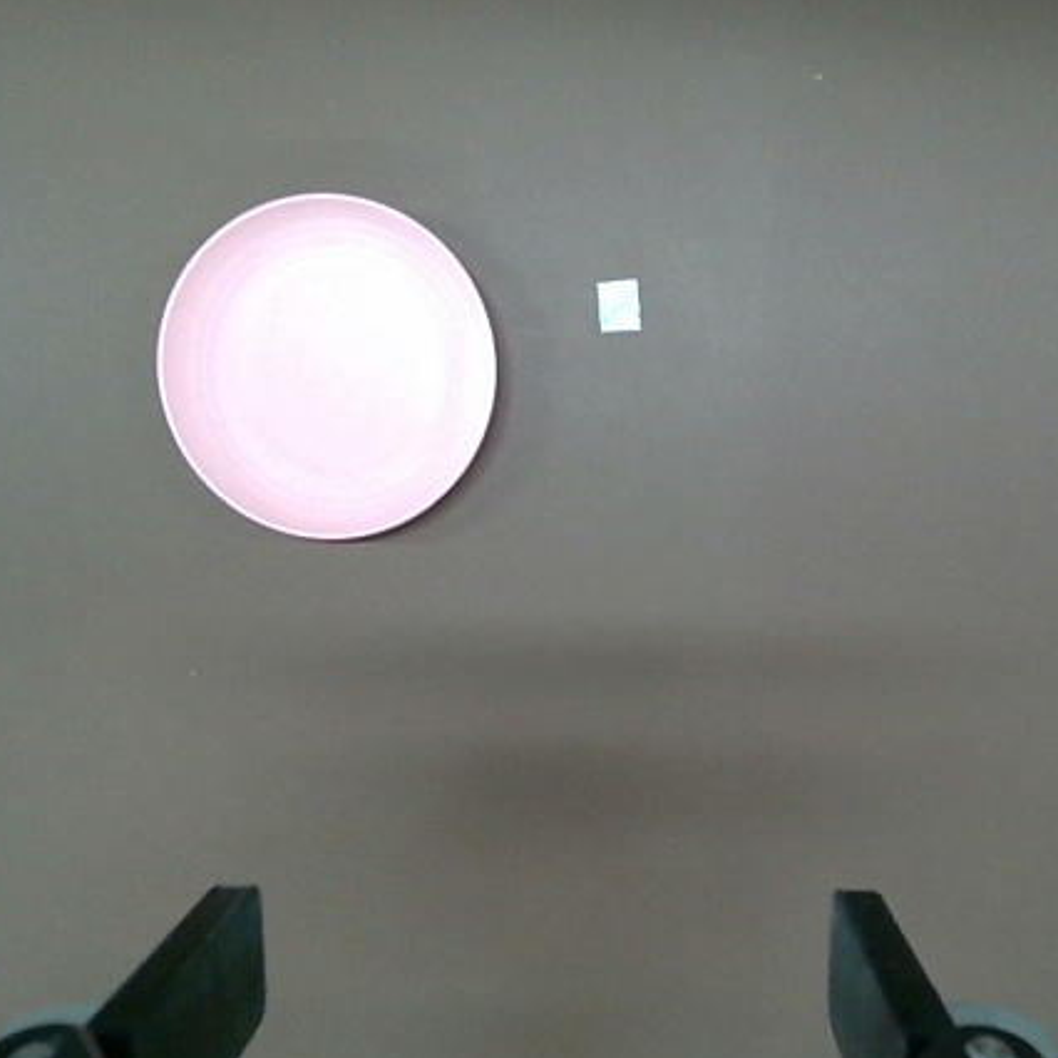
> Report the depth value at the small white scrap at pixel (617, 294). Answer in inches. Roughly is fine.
22
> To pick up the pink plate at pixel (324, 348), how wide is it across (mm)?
197
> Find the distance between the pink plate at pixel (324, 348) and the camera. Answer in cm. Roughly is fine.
57
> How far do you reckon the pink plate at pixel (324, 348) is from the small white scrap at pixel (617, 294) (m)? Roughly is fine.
0.18
